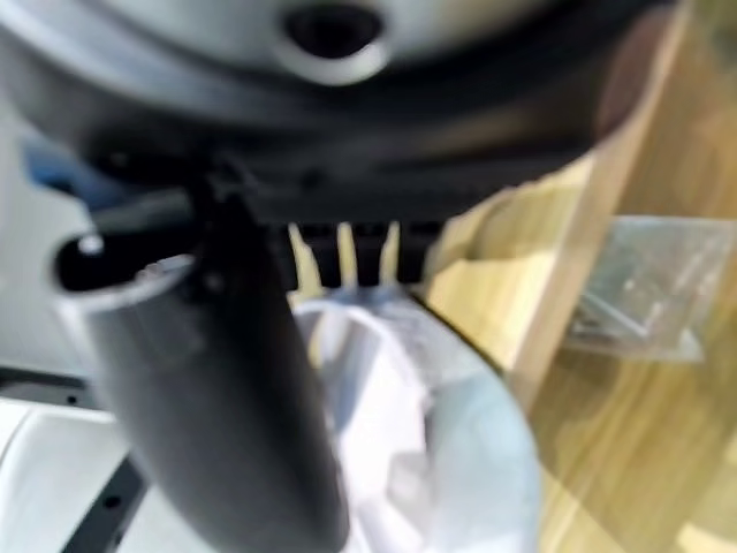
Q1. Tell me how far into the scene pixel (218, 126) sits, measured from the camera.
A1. 4.7 cm.

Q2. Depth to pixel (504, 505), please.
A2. 10.6 cm.

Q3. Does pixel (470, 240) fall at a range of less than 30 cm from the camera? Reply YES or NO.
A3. YES.

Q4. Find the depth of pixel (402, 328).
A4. 13.7 cm.

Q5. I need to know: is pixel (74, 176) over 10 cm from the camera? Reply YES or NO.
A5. NO.

